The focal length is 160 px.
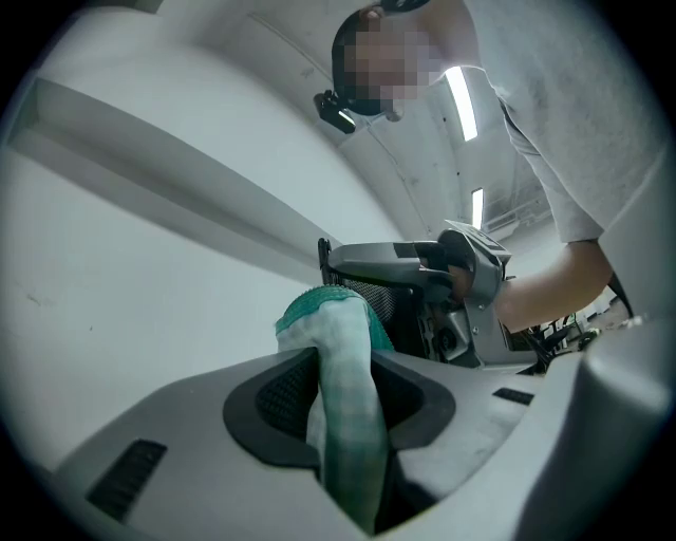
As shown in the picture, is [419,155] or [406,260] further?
[419,155]

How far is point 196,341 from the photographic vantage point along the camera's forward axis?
0.916 feet

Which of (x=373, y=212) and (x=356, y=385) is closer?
(x=356, y=385)

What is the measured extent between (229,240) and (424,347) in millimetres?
552

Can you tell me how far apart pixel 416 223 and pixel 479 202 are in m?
1.208

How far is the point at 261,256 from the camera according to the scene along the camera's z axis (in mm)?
525

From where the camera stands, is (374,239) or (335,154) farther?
(335,154)

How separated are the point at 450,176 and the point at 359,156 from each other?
1.756 metres

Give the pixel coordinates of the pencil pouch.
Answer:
(336, 348)

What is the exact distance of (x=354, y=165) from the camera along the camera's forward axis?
186.6 centimetres

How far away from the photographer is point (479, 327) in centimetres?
8.4

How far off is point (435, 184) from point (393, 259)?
3.157 m

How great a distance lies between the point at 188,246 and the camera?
33.5 cm

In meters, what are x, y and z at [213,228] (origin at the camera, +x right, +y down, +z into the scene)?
(-0.378, -0.127, 0.412)

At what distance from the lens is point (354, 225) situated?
91.0 cm

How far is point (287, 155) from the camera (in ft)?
2.034

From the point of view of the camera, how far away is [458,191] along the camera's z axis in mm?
2440

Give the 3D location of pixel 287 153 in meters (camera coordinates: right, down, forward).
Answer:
(-0.228, -0.544, 0.631)
